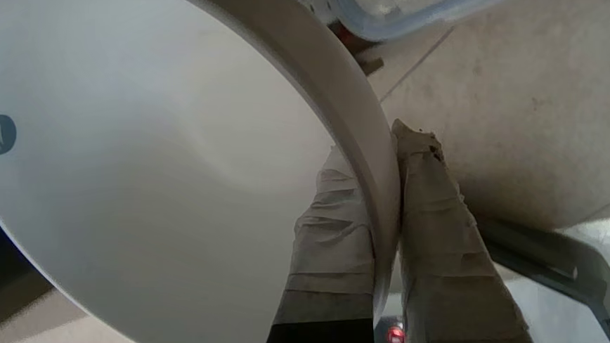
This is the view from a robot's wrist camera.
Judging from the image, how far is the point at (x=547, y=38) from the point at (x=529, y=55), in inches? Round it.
1 inch

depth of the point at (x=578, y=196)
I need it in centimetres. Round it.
60 centimetres

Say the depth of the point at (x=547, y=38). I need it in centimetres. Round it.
53 centimetres

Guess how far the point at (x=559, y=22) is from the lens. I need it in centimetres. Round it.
52 centimetres

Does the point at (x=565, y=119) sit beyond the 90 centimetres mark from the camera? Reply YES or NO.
NO

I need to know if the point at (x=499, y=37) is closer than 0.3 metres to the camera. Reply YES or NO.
NO

